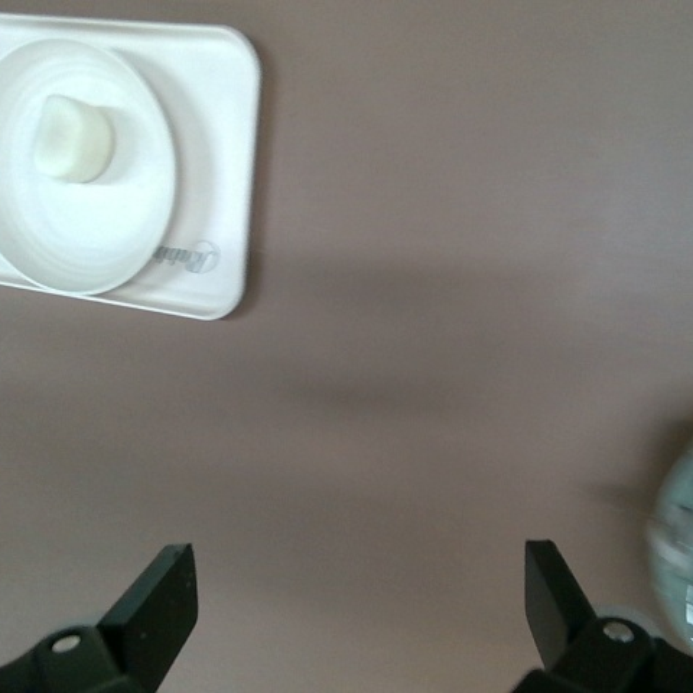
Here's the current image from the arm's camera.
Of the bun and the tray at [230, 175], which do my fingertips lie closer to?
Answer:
the tray
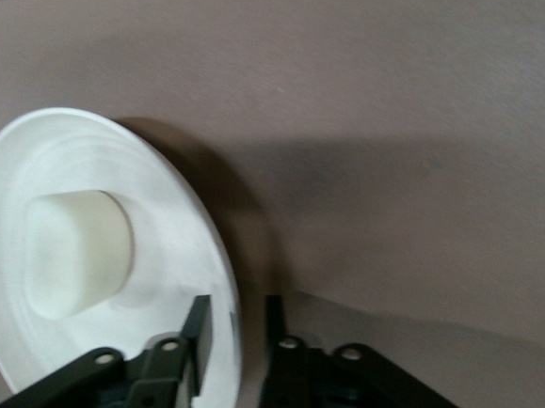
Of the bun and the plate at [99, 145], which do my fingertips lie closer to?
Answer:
the bun
